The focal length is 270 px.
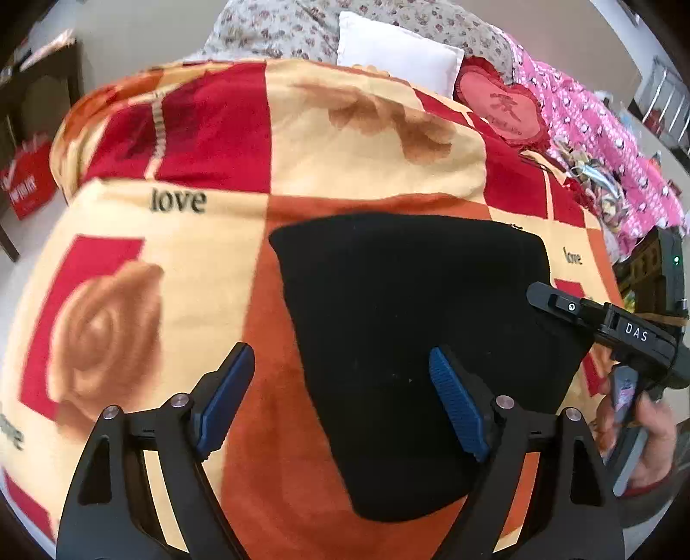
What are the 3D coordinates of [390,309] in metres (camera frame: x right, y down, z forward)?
(0.024, 0.014, 0.131)

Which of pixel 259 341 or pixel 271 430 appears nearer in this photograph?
pixel 271 430

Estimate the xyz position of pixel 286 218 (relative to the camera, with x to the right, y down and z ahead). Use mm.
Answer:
(-42, -49, 196)

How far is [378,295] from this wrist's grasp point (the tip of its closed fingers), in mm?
34

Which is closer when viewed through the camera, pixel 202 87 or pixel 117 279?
pixel 117 279

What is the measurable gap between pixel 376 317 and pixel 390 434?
0.190 feet

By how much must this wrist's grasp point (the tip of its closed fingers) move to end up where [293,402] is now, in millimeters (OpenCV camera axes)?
(-26, 31, 2)

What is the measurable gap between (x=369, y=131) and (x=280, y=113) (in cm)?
9.2

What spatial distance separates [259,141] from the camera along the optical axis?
0.225 metres

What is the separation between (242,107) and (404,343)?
0.261 meters

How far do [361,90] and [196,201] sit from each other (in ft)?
0.918

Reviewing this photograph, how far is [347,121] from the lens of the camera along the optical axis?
0.233 m

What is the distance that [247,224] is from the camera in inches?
7.41

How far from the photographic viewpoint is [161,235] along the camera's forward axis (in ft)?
0.545

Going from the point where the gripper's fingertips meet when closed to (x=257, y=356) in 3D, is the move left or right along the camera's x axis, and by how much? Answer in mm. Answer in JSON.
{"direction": "left", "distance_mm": 48}

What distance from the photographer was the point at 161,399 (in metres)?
0.113

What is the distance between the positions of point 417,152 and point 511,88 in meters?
0.887

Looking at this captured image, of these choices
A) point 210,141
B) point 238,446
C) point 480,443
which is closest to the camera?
point 480,443

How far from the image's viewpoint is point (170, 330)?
0.444 ft

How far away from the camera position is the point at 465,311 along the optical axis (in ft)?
0.450

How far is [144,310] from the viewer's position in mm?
136

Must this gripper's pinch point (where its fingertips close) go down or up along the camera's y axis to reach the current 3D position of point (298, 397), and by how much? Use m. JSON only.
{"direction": "down", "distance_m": 0.028}

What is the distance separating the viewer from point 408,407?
11.3 centimetres

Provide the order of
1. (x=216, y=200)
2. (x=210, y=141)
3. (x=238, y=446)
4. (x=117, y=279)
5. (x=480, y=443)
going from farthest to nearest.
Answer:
(x=210, y=141) → (x=216, y=200) → (x=117, y=279) → (x=238, y=446) → (x=480, y=443)

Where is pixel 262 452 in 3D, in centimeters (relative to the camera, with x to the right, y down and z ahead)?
(-4.1, 8.8, 11.3)

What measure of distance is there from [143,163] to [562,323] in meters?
0.394

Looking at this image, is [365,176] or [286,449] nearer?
[286,449]
